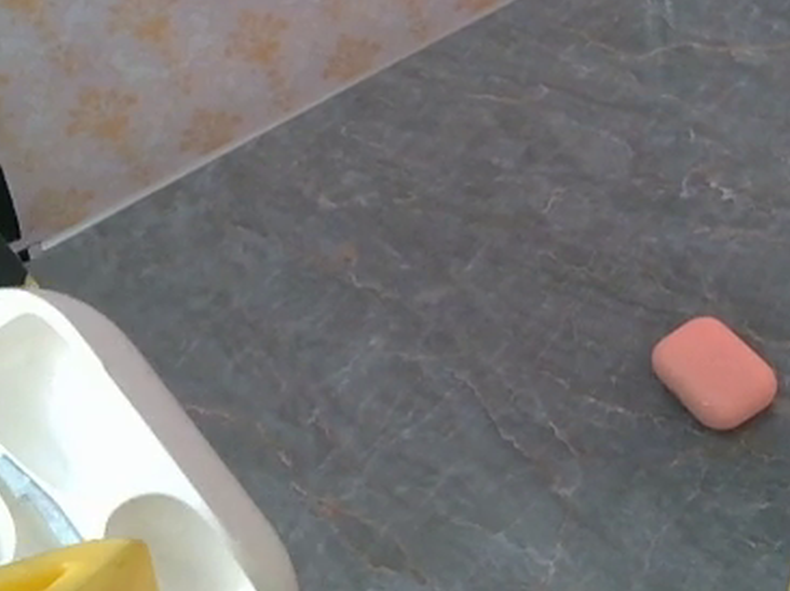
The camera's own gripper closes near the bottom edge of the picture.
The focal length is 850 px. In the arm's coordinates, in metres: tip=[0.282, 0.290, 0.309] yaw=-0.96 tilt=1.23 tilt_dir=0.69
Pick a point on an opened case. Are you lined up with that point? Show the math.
Opened case: at (63, 486)
Spot straight below the gripper: below the image
Offset right in the image ≈ -0.051 m
Offset up in the image ≈ 0.013 m
Image right, in the arm's axes = (cos(yaw), sin(yaw)) = (cos(-0.96), sin(-0.96)) = (0.574, -0.819)
Image up, in the arm's axes = (-sin(yaw), cos(yaw)) = (0.819, 0.574)
Move = offset right × image right + offset up × image up = -0.051 × (0.574, -0.819) + 0.013 × (0.819, 0.574) = (-0.019, 0.049) m
New position = tip + move = (0.282, 0.290) + (-0.019, 0.049) = (0.263, 0.339) m
Distance to move = √((-0.019)² + 0.049²) = 0.053 m
Lined up (within 0.02 m)? 0.053 ≥ 0.02, so no
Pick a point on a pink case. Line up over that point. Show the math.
Pink case: at (715, 372)
Spot straight below the gripper: below the image
Offset right in the image ≈ 0.064 m
Offset up in the image ≈ 0.210 m
Image right, in the arm's axes = (cos(yaw), sin(yaw)) = (cos(-0.96), sin(-0.96)) = (0.574, -0.819)
Image up, in the arm's axes = (-sin(yaw), cos(yaw)) = (0.819, 0.574)
Move = offset right × image right + offset up × image up = 0.064 × (0.574, -0.819) + 0.210 × (0.819, 0.574) = (0.209, 0.068) m
New position = tip + move = (0.282, 0.290) + (0.209, 0.068) = (0.491, 0.358) m
Distance to move = √(0.209² + 0.068²) = 0.220 m
Lined up before moving (within 0.02 m)? 0.220 ≥ 0.02, so no
